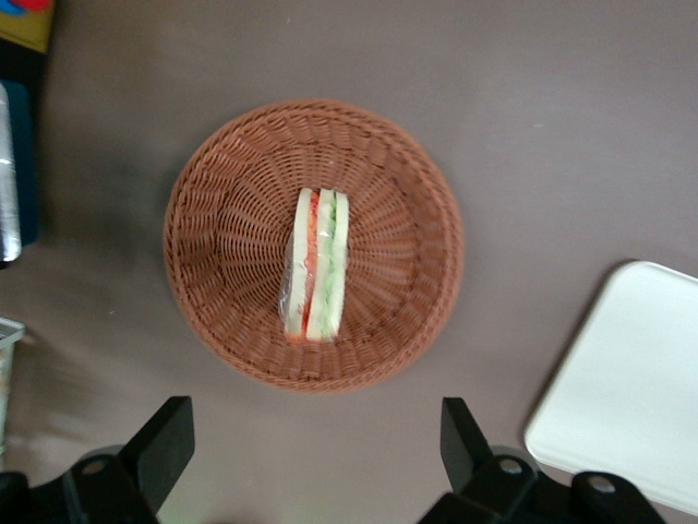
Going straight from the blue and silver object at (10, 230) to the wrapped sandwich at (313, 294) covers 294mm.
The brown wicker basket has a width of 299mm.
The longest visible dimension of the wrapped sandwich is 143mm.
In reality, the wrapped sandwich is 53mm wide.
